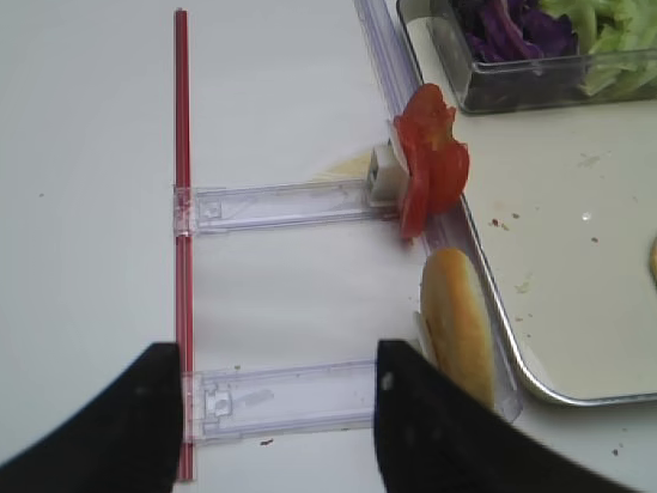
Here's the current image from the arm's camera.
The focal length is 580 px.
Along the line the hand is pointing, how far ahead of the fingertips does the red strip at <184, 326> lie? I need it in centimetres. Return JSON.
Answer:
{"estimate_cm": 21.5}
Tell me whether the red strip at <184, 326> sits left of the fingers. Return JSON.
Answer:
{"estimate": true}
